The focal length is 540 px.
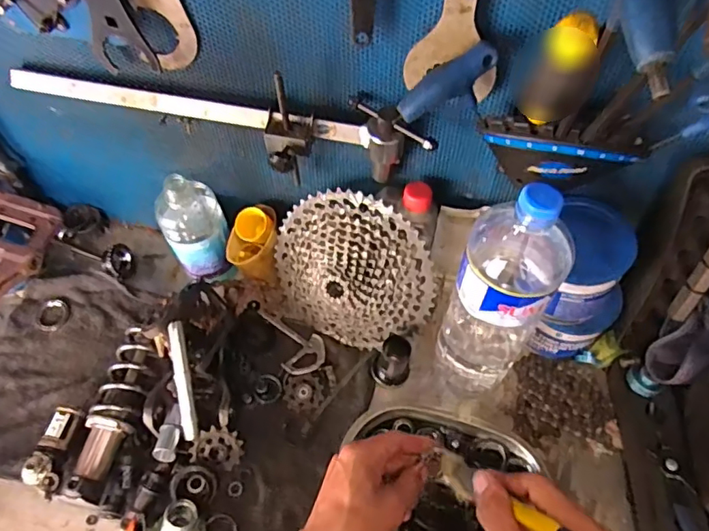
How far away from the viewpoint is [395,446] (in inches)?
18.58

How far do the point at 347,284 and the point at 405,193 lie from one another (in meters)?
0.116

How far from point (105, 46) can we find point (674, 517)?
0.694 meters

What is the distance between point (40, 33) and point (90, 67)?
0.162 feet

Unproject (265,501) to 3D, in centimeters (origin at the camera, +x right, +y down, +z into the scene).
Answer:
(-9.4, 24.9, 56.6)

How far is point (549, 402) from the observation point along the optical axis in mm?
623

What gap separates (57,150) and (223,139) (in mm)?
242

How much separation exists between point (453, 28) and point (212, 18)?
21.5 cm

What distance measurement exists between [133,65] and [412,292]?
365 mm

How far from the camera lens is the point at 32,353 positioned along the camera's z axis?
67.1 cm

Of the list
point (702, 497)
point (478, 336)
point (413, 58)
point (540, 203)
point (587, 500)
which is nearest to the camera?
point (540, 203)

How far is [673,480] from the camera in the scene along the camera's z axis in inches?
20.96

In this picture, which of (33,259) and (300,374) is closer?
(33,259)

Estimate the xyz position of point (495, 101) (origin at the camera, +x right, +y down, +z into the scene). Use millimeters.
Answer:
(126, -147, 481)

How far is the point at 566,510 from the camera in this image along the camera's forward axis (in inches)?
15.06

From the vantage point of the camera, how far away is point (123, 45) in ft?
1.640

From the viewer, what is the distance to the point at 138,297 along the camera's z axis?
0.699 metres

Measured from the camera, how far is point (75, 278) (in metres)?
0.712

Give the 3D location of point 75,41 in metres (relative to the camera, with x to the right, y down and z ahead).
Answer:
(-0.261, -0.209, 0.501)

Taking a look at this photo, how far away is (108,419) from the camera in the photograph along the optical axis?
0.585 metres

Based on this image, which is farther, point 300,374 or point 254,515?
point 300,374

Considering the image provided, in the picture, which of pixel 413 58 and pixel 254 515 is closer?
pixel 413 58

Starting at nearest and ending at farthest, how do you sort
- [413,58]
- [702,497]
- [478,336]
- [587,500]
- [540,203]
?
1. [540,203]
2. [413,58]
3. [702,497]
4. [587,500]
5. [478,336]
